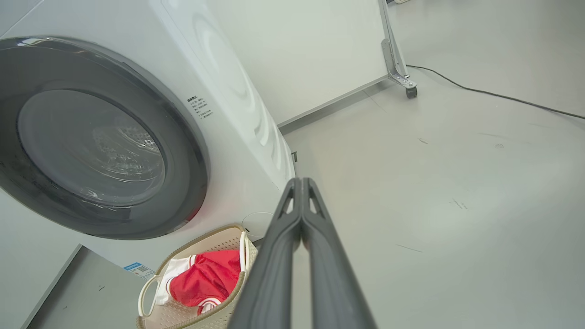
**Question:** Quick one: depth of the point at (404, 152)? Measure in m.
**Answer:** 0.727

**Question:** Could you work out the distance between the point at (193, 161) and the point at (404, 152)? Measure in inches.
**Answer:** 24.8

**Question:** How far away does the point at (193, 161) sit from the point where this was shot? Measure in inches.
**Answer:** 18.0

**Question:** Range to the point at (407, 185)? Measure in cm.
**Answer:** 62.5

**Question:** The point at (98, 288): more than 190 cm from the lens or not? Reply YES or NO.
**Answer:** NO

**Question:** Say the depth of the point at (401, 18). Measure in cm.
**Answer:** 193.0

